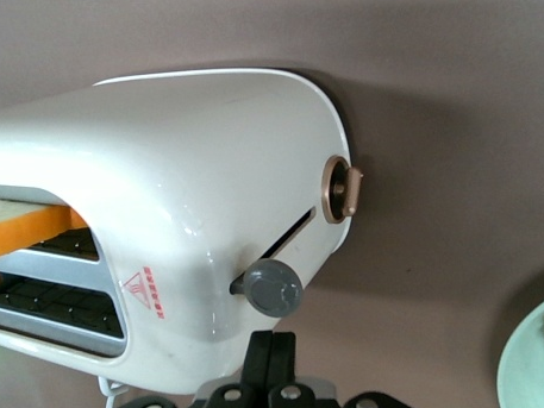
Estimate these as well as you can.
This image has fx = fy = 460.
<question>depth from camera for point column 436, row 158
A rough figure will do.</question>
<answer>0.27 meters</answer>
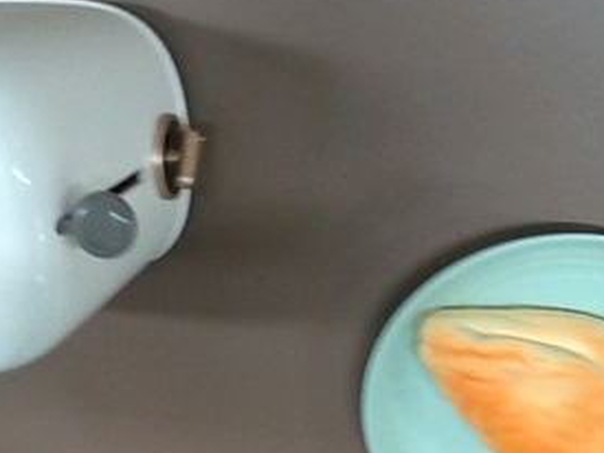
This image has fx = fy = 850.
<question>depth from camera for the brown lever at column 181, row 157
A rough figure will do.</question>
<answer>0.40 meters</answer>
